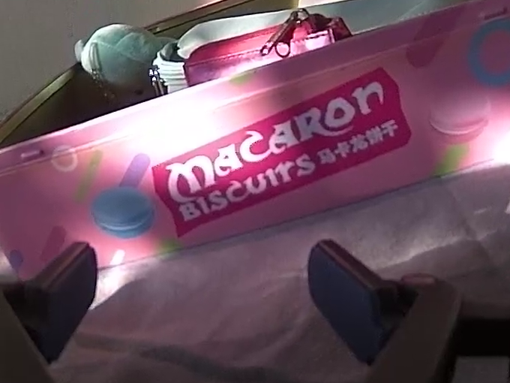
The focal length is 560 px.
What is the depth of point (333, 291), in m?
0.116
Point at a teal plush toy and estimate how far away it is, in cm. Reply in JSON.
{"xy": [119, 52], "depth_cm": 41.1}
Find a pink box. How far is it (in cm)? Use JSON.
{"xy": [469, 83], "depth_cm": 21.4}
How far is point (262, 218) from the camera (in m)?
0.242
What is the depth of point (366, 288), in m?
0.101
